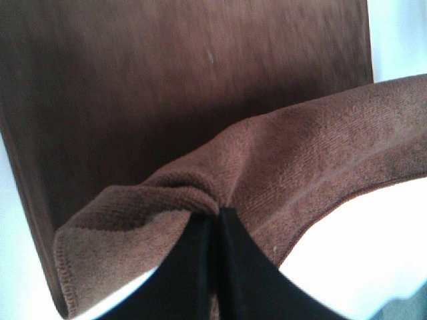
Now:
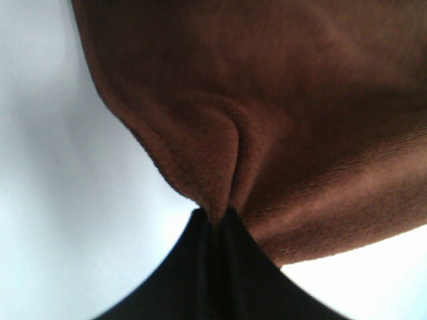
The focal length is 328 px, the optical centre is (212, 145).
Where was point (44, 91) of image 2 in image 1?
out of view
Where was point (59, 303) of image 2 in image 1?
out of view
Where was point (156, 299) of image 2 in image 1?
on the gripper
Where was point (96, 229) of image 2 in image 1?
out of view
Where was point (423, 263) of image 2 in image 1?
[315, 280]
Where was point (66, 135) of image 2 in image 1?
out of view
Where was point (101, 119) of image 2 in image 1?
out of view
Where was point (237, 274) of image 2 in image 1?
on the gripper
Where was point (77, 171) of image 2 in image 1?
out of view
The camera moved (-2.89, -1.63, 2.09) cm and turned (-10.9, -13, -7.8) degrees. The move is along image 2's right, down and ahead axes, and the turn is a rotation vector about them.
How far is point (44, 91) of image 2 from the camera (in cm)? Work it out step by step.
Same point in image 1: out of view, so can't triangulate
Depth ≈ 15.5 cm
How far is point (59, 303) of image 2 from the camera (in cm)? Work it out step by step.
Same point in image 1: out of view, so can't triangulate
Depth ≈ 19.4 cm
